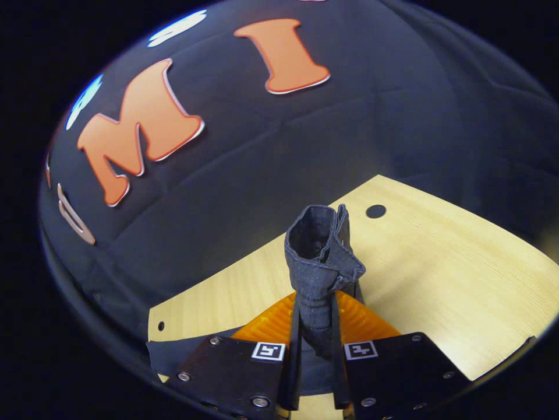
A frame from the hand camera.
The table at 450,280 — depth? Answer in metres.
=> ~0.189 metres
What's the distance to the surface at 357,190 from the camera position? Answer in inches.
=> ~21.3 inches
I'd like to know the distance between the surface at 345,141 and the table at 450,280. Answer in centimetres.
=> ~42.8 centimetres
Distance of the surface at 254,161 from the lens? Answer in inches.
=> ~15.7 inches
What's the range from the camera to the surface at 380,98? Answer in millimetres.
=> ~375 millimetres
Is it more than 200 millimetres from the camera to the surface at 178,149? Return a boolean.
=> True
